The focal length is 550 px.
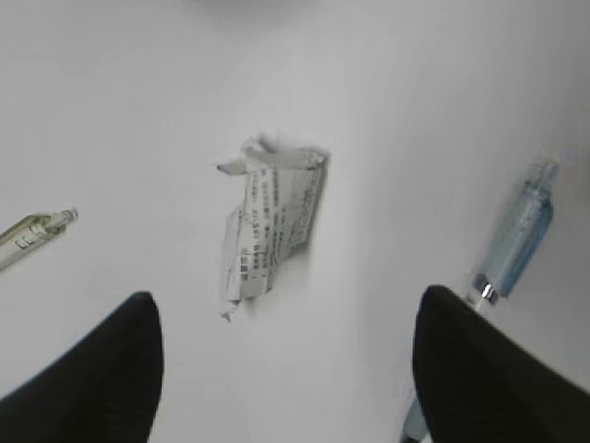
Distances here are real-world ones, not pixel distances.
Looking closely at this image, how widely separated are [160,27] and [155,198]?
0.08m

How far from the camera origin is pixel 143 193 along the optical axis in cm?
25.9

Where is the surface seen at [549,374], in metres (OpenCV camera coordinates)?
(0.039, 0.023, 0.085)

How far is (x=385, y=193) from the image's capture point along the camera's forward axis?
0.23 meters

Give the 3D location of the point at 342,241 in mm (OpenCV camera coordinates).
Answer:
(21, 9, 241)

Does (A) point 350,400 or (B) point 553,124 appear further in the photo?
(A) point 350,400

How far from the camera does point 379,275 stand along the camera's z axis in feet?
0.79

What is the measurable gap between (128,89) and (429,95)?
0.14 metres

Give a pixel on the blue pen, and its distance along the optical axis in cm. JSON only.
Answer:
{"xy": [499, 271], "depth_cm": 22.1}

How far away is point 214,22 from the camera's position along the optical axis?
0.783 ft

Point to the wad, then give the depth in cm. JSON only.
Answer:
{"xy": [270, 225], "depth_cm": 21.0}

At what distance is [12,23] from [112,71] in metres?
0.06

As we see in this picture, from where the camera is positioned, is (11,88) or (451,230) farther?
(11,88)

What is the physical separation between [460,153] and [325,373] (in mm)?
115

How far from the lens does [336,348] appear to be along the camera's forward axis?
0.25m

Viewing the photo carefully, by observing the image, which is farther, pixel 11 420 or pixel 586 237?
pixel 586 237

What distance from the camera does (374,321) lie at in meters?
0.24

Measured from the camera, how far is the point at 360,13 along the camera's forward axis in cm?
22.5

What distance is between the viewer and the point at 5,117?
268mm
